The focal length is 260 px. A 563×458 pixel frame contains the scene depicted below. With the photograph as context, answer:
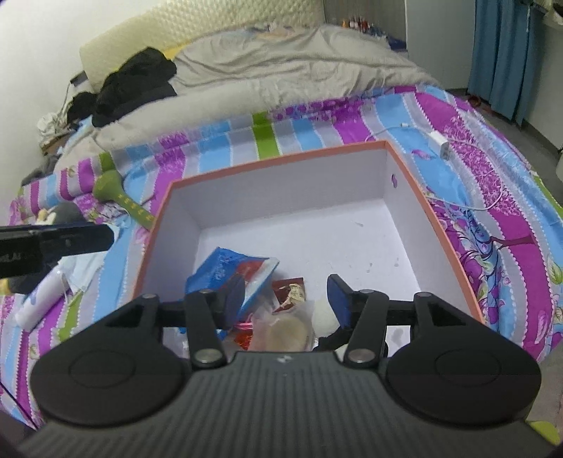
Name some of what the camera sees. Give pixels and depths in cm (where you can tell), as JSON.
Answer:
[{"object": "orange-rimmed box", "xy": [419, 237], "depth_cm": 28.9}, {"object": "blue snack packet", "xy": [225, 268], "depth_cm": 30.2}, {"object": "red sachet", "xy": [290, 294], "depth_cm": 30.7}, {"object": "white charger", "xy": [440, 143], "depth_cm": 45.1}, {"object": "clear bag", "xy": [285, 331]}]

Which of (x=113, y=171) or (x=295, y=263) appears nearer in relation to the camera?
(x=295, y=263)

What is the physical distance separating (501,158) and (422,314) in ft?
1.70

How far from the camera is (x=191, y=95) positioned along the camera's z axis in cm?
67.5

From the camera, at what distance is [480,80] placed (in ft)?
4.84

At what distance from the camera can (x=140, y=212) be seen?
1.594 feet

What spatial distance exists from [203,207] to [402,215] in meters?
0.31

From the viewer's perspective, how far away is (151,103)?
79.8 cm

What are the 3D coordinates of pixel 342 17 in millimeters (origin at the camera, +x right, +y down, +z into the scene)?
(417, -1482, 1487)

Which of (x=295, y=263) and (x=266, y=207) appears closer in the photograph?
(x=295, y=263)

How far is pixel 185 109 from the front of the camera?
2.082 ft

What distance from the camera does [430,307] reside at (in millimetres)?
77

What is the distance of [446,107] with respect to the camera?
0.50m

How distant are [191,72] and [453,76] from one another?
1921mm

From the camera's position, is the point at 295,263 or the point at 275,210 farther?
the point at 275,210

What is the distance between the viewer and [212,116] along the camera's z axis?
619mm

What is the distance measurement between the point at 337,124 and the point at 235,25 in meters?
1.43

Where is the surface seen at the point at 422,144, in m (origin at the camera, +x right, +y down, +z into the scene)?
(0.295, -0.157, 0.498)
